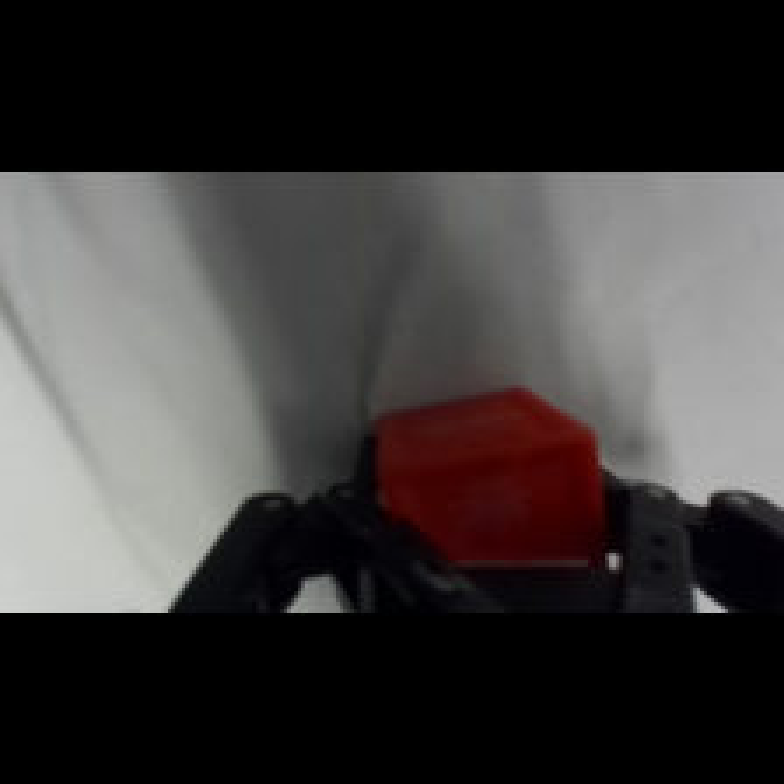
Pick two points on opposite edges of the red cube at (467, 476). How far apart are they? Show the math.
Physical size ~ 5.5 cm
Endpoints: (379, 476), (600, 476)
Size in the image = 600 - 379 = 221 px
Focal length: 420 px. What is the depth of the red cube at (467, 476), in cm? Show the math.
Depth = focal length * physical size / size in the image = 420 * 5.5 / 221 = 10.5 cm
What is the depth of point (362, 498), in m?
0.108
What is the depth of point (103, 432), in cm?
14.9
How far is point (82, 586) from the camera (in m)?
0.161
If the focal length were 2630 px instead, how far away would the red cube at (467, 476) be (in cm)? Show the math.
Depth = focal length * physical size / size in the image = 2630 * 5.5 / 221 = 65.5 cm
